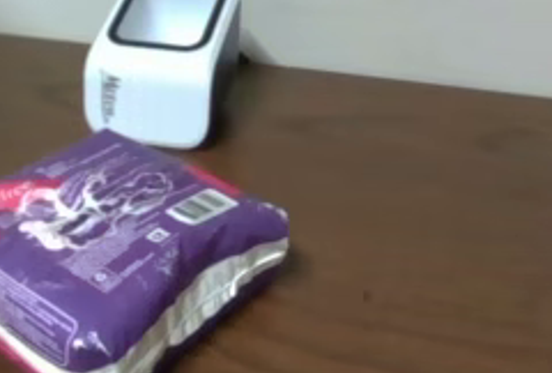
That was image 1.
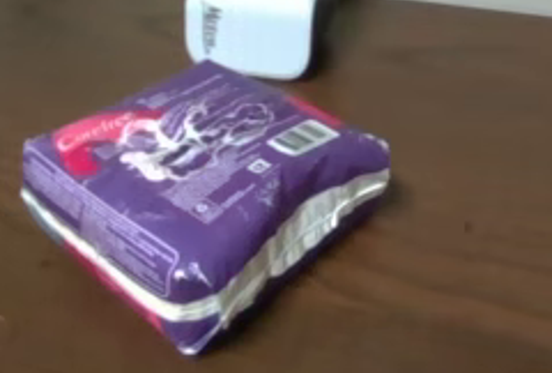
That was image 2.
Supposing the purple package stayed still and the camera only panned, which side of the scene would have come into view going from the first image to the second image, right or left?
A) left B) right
A) left
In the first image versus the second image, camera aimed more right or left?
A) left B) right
B) right
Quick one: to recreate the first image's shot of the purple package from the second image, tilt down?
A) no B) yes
A) no
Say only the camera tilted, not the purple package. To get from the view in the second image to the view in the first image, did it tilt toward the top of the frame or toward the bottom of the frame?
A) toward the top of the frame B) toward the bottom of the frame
A) toward the top of the frame
